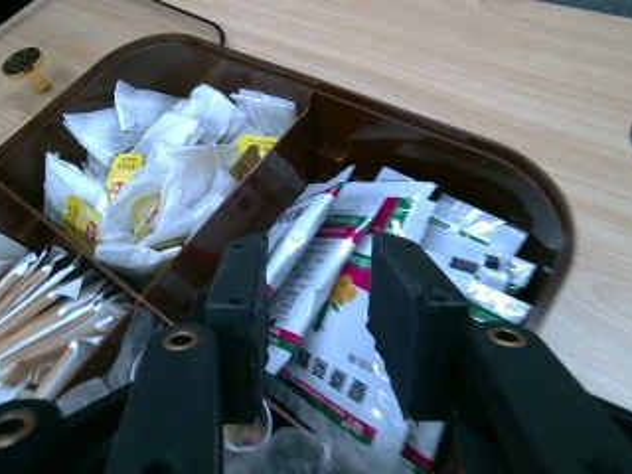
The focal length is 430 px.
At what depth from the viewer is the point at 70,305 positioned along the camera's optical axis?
18.2cm

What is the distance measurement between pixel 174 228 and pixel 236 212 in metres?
0.028

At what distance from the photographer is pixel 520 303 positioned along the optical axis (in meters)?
0.144

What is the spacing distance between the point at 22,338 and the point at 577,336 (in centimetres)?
23.3

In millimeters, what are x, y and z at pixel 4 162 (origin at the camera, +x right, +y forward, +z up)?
(-164, 212, 39)

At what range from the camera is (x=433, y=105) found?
0.881 feet

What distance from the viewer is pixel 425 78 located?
11.07 inches

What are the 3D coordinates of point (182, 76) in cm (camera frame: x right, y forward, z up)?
(-8.0, 25.2, 9.7)

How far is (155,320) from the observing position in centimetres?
16.8

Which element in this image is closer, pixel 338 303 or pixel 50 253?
pixel 338 303

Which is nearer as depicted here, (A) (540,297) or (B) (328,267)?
(A) (540,297)

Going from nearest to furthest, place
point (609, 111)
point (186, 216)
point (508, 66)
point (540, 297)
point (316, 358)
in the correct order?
point (540, 297) → point (316, 358) → point (186, 216) → point (609, 111) → point (508, 66)

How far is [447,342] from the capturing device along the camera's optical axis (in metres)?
0.075

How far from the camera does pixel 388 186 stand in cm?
19.5

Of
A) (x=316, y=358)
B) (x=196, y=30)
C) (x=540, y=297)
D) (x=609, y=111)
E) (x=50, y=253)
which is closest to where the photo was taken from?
(x=540, y=297)

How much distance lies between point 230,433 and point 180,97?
0.206m

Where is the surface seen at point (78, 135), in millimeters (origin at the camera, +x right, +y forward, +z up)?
(-131, 225, 56)

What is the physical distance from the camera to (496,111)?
0.850 feet

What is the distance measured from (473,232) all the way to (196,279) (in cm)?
11.9

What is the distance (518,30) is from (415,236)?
203 mm

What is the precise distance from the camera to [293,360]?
167 millimetres

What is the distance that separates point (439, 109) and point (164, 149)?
0.164 meters

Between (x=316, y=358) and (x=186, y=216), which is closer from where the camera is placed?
(x=316, y=358)
